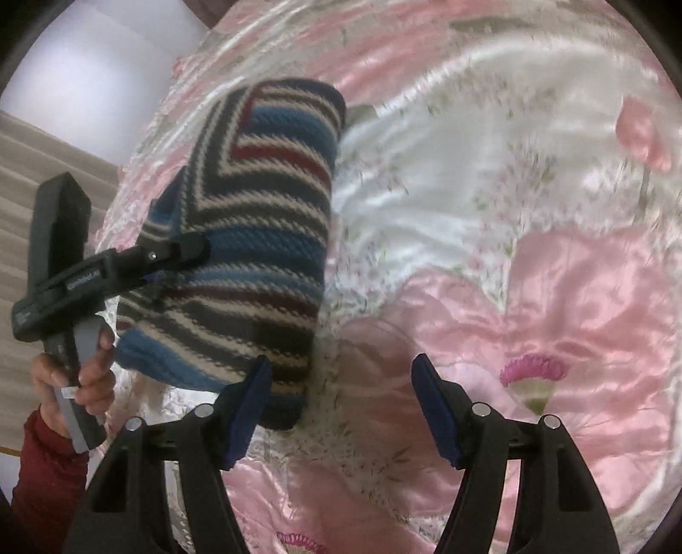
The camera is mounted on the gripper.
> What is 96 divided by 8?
96 divided by 8 is 12.
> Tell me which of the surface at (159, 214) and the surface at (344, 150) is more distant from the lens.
The surface at (159, 214) is deeper.
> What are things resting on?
They are on a shiny bedspread with a pink and white floral pattern.
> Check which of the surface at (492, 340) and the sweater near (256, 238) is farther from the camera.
The sweater near (256, 238) is the farther one.
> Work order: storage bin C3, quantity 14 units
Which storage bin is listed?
The storage bin listed is C3.
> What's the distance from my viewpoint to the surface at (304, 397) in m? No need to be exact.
About 0.16 m.
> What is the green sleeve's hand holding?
The sleeve is red, not green, and the hand is holding a black and grey gripper device.
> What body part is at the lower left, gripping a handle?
Hand
